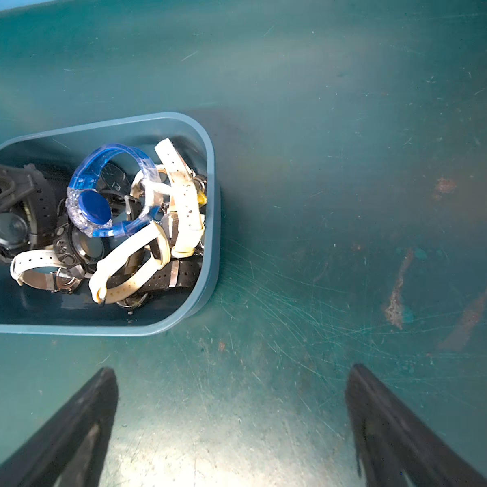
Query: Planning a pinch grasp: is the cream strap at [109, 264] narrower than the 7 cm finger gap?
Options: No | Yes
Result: Yes
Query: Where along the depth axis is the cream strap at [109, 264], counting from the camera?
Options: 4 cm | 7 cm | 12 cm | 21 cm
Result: 21 cm
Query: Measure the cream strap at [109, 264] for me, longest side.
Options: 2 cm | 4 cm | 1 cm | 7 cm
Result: 7 cm
